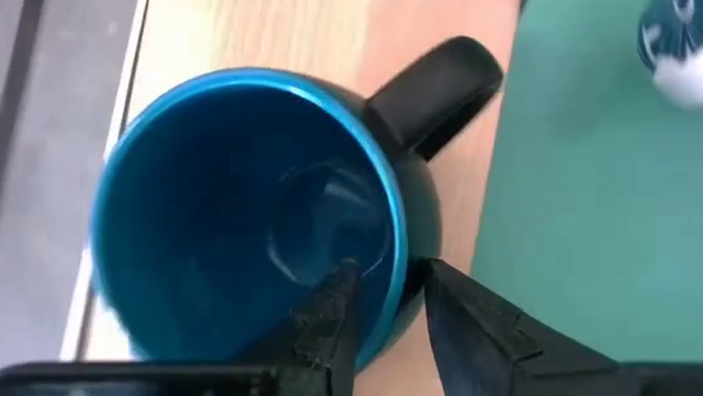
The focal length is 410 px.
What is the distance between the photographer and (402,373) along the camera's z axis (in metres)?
0.20

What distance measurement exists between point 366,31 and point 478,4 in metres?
0.06

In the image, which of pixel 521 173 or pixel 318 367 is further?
pixel 521 173

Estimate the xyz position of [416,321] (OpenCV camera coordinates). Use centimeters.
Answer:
(3.2, 6.1, 20.1)

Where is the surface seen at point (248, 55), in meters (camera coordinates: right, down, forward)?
(-0.054, -0.075, 0.218)

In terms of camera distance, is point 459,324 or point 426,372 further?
point 426,372

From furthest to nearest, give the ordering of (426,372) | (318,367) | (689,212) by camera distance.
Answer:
(689,212), (426,372), (318,367)

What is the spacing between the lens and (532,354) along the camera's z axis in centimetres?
5.9

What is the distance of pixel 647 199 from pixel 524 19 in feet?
0.40

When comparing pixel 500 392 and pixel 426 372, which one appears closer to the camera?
pixel 500 392

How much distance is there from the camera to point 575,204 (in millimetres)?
231

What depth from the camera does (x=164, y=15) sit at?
0.23 m

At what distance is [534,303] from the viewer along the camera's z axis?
233 millimetres

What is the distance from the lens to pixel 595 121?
9.05 inches

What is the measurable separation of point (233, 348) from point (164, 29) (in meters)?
0.18

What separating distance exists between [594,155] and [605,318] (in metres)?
0.09

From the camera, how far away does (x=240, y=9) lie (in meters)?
0.22

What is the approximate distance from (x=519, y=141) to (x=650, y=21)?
8.5cm

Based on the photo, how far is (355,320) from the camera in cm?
8.5

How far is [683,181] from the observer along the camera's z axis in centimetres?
22.1

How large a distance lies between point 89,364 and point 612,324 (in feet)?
0.85

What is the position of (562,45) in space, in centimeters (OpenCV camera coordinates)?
(12.1, -8.7, 23.4)

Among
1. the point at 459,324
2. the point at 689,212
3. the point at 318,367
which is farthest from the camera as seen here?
the point at 689,212
